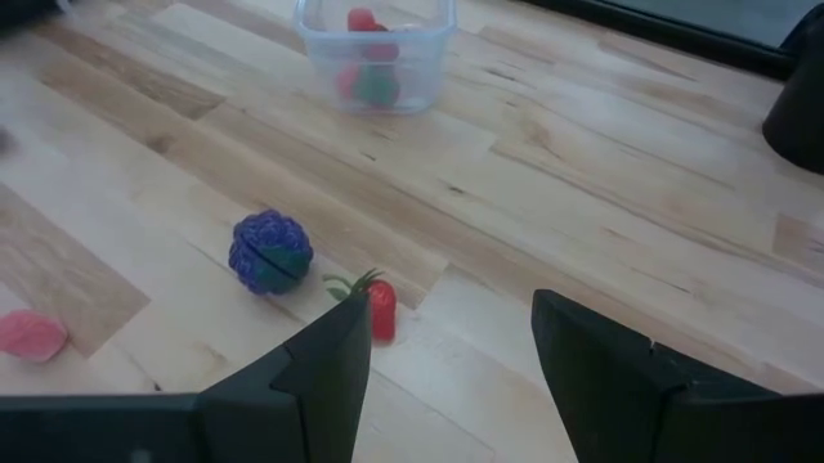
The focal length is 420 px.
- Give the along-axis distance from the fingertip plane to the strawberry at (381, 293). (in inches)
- around 4.7 inches
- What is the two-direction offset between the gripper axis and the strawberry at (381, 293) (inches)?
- left 1.1 inches, down 2.4 inches
